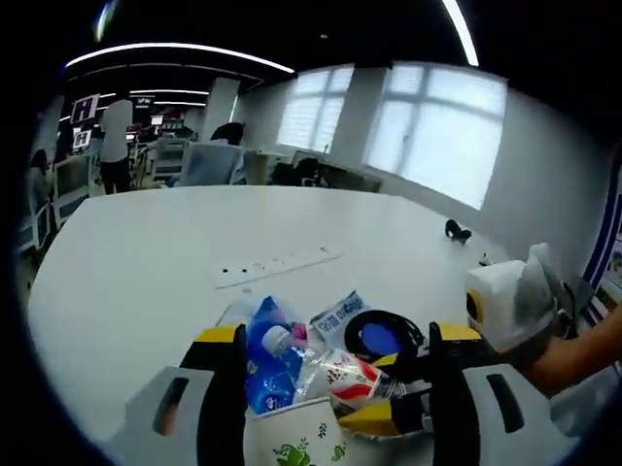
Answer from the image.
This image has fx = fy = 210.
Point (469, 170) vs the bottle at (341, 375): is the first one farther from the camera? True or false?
True.

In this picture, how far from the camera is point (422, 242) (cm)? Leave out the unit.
72.8

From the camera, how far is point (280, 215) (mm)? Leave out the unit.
598

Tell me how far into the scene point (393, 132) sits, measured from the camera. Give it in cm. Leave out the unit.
239.7

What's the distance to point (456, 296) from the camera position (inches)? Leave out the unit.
16.4

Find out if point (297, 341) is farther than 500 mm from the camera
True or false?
False.

